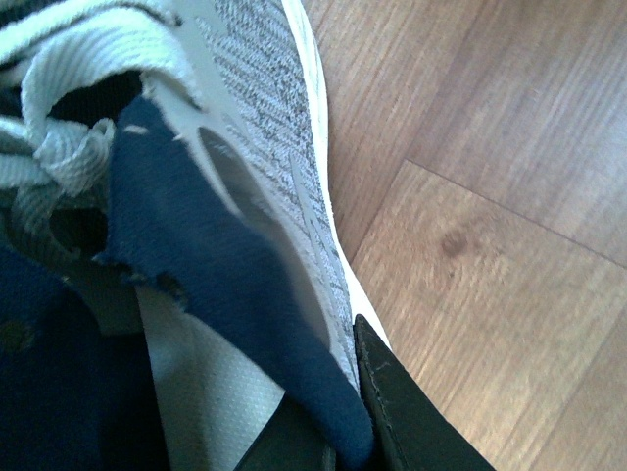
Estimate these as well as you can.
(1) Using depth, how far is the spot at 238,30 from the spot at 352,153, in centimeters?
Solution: 8.0 centimeters.
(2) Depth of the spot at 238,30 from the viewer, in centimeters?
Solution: 9.7 centimeters.
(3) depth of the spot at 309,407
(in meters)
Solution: 0.064 meters.
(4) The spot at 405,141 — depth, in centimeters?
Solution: 16.7 centimeters.
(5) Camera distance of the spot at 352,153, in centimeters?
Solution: 16.7 centimeters.
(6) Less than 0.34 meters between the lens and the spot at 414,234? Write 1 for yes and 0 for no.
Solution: 1
